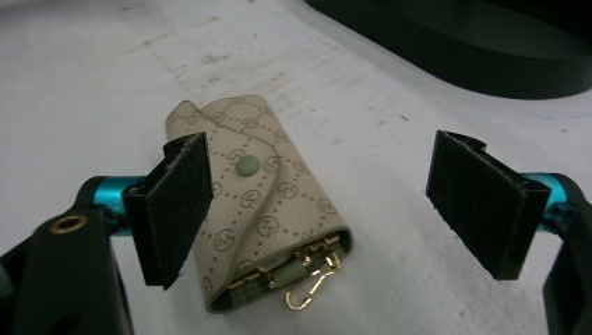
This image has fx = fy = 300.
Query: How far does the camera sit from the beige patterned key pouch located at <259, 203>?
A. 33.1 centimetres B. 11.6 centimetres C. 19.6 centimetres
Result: B
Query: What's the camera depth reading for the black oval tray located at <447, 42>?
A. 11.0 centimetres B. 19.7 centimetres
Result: B
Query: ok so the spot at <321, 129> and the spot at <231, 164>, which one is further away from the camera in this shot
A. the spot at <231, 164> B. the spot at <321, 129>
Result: B
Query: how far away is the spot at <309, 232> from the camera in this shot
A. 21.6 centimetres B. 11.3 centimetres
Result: B
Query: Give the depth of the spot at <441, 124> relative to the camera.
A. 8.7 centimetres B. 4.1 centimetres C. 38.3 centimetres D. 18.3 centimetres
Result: D
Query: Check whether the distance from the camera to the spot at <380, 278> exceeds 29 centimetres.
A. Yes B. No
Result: B
